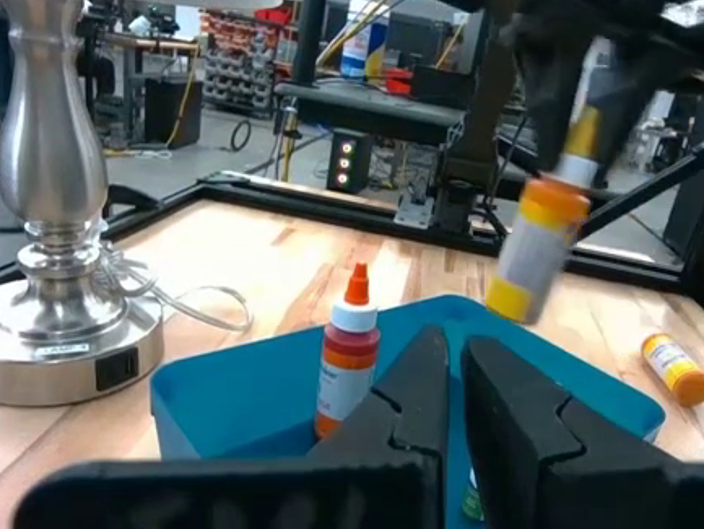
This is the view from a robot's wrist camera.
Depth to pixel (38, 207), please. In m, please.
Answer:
0.373 metres.
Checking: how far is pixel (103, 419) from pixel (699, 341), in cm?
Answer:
70.7 centimetres.
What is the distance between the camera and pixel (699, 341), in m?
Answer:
0.670 metres.
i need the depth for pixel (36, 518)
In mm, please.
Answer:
38 millimetres.
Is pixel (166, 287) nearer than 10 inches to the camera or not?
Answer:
No.
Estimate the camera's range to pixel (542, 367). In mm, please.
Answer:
384 millimetres.
